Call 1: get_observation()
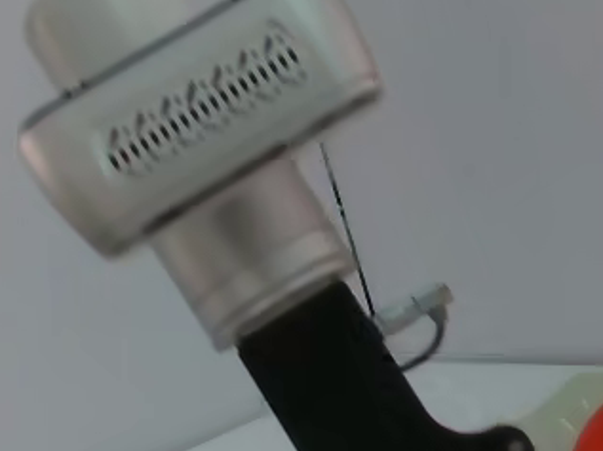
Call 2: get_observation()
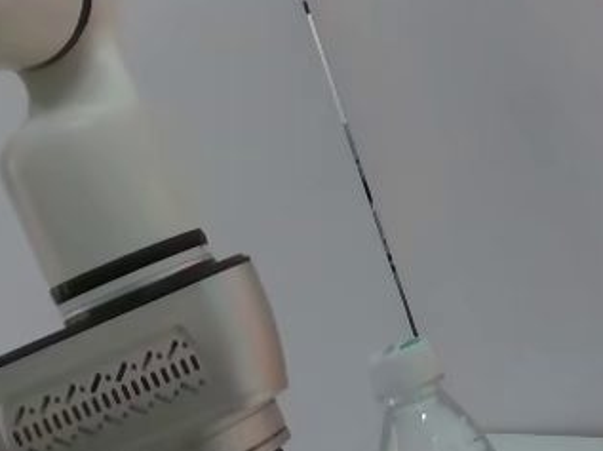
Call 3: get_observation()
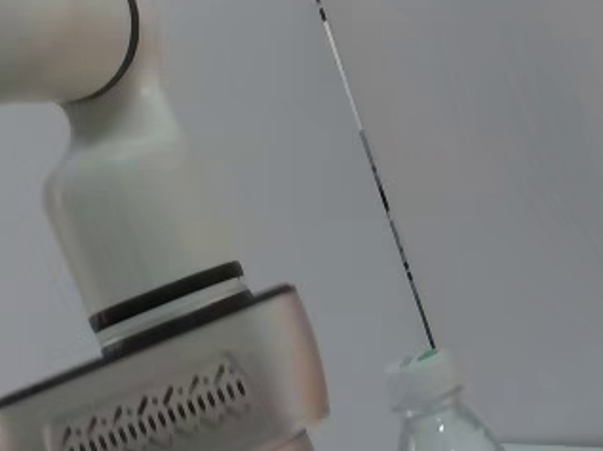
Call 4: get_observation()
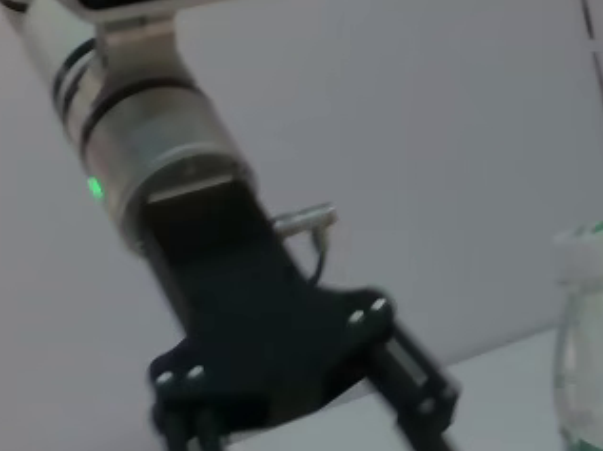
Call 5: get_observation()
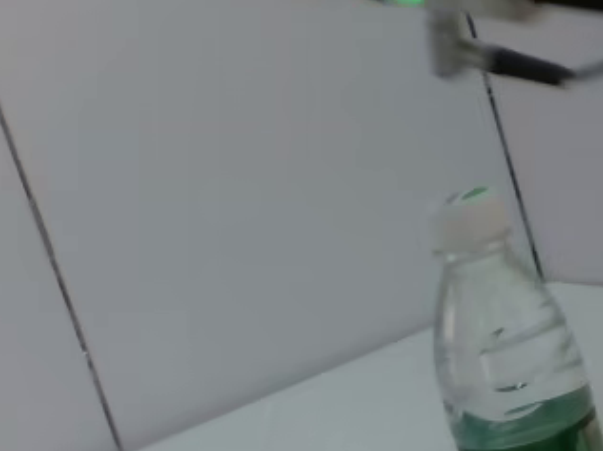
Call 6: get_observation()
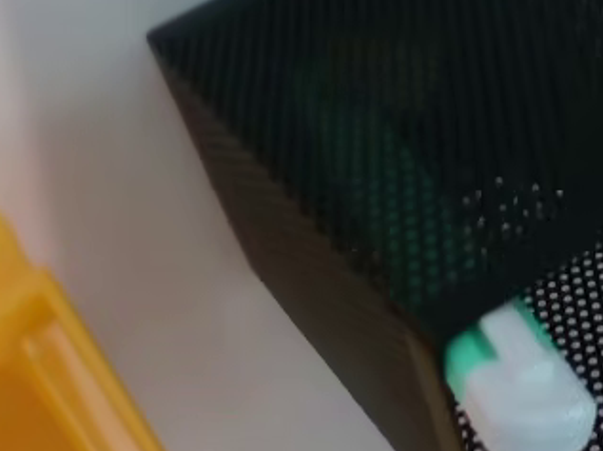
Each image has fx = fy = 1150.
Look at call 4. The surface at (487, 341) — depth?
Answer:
about 100.0 cm
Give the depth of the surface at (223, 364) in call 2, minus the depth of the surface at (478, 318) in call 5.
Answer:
-6.9 cm
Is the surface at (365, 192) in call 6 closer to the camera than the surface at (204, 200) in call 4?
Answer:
yes
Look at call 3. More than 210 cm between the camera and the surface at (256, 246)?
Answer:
no
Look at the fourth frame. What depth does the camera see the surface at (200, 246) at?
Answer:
about 44.3 cm
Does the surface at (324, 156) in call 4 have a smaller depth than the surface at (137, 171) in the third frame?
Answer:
no
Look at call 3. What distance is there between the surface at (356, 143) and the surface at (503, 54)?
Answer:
about 22.3 cm
